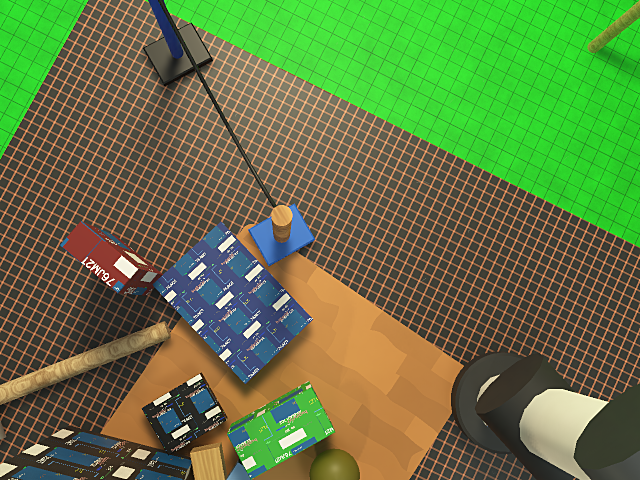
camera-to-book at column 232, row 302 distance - 98.5 cm
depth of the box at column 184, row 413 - 97.2 cm
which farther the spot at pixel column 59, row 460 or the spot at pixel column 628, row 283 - the spot at pixel column 628, row 283
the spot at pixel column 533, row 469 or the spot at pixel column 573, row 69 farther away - the spot at pixel column 573, row 69
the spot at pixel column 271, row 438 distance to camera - 91.9 cm
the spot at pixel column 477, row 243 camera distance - 104.3 cm
